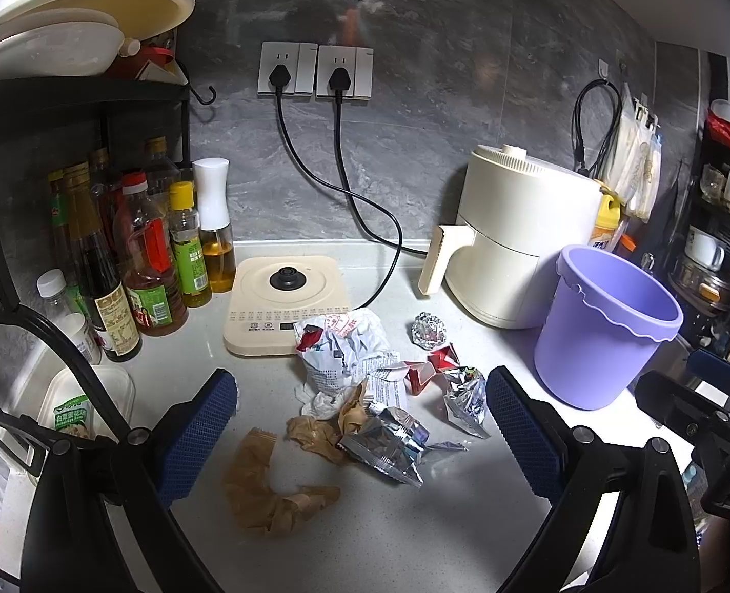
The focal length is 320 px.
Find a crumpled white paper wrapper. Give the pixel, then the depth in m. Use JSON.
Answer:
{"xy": [345, 349], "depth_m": 0.305}

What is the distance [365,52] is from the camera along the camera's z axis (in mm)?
380

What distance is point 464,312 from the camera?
502 mm

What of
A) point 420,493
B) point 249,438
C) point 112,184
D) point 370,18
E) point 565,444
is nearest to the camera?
point 565,444

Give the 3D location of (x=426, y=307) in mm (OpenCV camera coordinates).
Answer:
(100, 18, 506)

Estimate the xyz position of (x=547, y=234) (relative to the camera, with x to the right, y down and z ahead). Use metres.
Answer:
(0.248, -0.082, 0.370)

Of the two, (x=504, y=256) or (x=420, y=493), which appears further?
(x=504, y=256)

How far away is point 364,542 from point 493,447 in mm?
169

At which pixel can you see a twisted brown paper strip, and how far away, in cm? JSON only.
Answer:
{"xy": [268, 493], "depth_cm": 22.4}

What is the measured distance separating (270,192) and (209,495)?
0.45 m

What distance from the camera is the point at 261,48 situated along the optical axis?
1.138ft

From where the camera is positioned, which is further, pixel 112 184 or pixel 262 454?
pixel 112 184

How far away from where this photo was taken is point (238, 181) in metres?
0.47

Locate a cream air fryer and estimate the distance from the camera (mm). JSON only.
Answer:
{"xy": [519, 247], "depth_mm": 389}

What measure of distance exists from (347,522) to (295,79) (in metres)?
0.55

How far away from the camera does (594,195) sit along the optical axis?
354 mm

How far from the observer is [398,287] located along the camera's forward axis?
0.55 m

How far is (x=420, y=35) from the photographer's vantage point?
15.00 inches

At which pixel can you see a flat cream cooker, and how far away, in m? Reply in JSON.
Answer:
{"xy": [283, 303], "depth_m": 0.428}

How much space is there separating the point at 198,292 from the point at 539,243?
0.50m

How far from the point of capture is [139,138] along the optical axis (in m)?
0.36

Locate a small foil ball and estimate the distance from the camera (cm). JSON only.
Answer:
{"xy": [429, 331], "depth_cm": 40.9}
